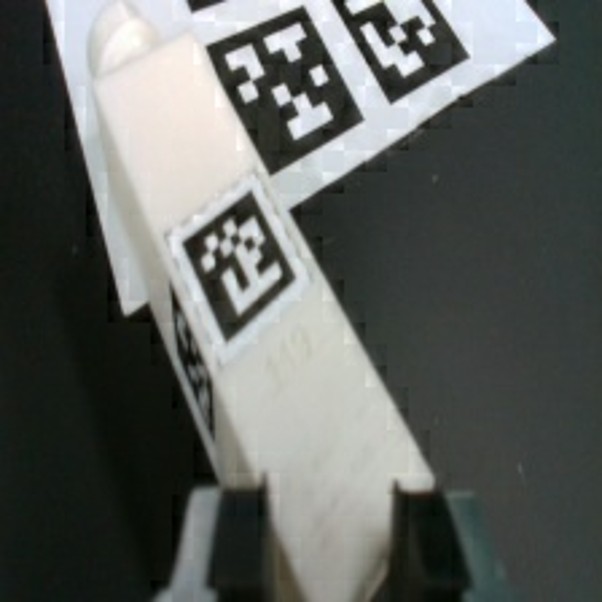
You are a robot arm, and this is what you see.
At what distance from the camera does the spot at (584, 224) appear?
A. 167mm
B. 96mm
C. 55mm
A. 167mm
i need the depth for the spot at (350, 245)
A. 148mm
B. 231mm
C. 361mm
A. 148mm
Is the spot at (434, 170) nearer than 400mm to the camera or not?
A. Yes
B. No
A. Yes
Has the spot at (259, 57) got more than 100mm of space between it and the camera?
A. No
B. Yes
B. Yes
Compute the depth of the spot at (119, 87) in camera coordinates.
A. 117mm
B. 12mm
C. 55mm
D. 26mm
A. 117mm
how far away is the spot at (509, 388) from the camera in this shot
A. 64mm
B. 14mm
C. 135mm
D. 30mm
C. 135mm
